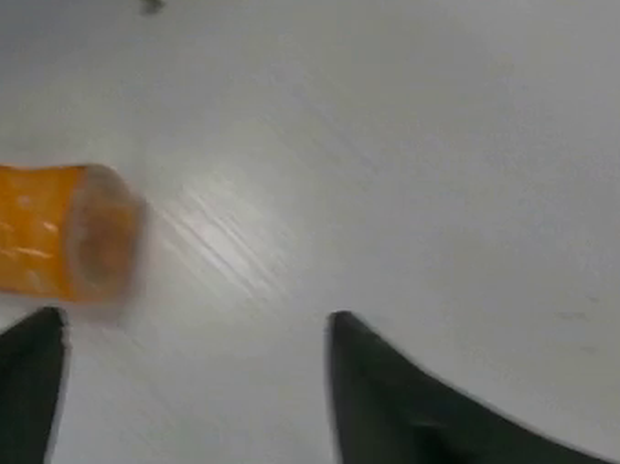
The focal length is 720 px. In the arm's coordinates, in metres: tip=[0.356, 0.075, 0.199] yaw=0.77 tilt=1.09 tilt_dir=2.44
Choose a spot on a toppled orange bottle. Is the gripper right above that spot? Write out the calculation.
Toppled orange bottle: pixel (8, 231)
Where the gripper would land: (286, 358)
Offset right in the image ≈ -0.108 m
Offset up in the image ≈ 0.049 m
Image right, in the arm's axes = (cos(yaw), sin(yaw)) = (cos(0.77), sin(0.77)) = (0.718, 0.696)
Image up, in the arm's axes = (-sin(yaw), cos(yaw)) = (-0.696, 0.718)
Move = offset right × image right + offset up × image up = -0.108 × (0.718, 0.696) + 0.049 × (-0.696, 0.718) = (-0.112, -0.040) m
Target = tip + move = (0.356, 0.075) + (-0.112, -0.040) = (0.244, 0.035) m
Length of the move = √((-0.112)² + (-0.040)²) = 0.119 m
Lined up (within 0.02 m)? 0.119 ≥ 0.02, so no
